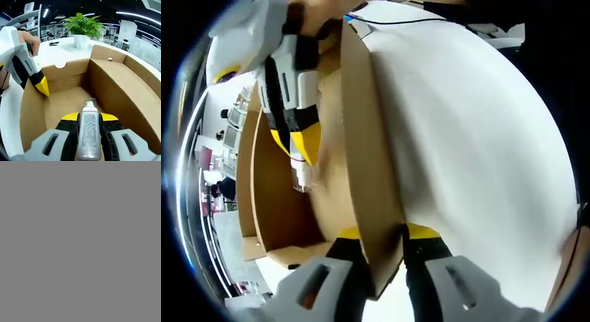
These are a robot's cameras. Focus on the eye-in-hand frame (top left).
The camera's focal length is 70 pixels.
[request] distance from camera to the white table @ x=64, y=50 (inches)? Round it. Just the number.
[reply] 21
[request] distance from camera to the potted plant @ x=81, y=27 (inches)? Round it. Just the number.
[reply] 17
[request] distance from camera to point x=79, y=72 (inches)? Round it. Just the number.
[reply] 8
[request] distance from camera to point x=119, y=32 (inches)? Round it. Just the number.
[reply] 149
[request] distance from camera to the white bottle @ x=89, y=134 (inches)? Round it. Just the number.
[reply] 3
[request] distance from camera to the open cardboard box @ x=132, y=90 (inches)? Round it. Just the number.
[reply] 4
